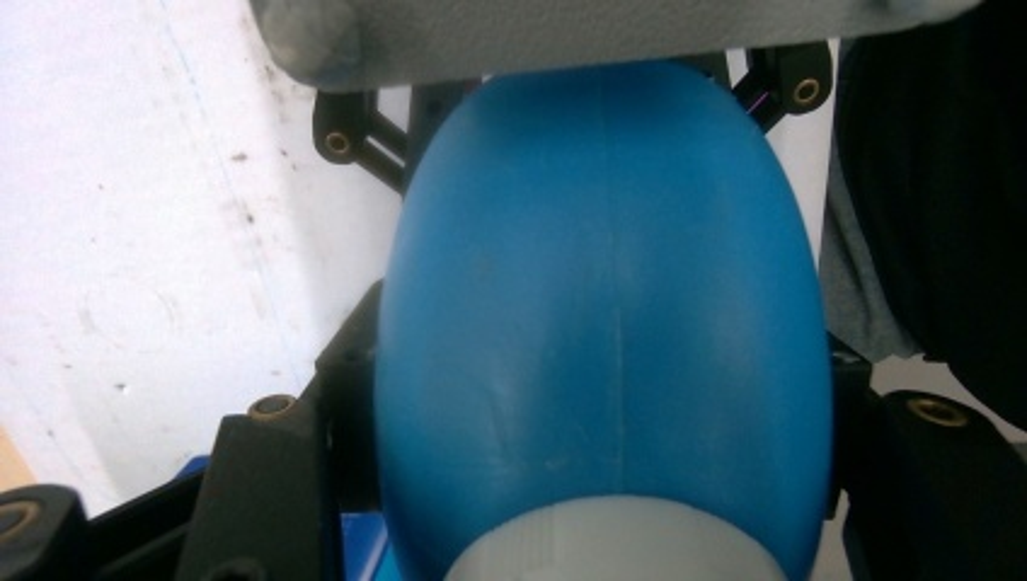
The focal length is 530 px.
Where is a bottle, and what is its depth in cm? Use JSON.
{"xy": [606, 328], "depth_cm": 6.4}
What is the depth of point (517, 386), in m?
0.063
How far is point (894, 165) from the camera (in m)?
0.318
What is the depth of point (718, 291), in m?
0.064
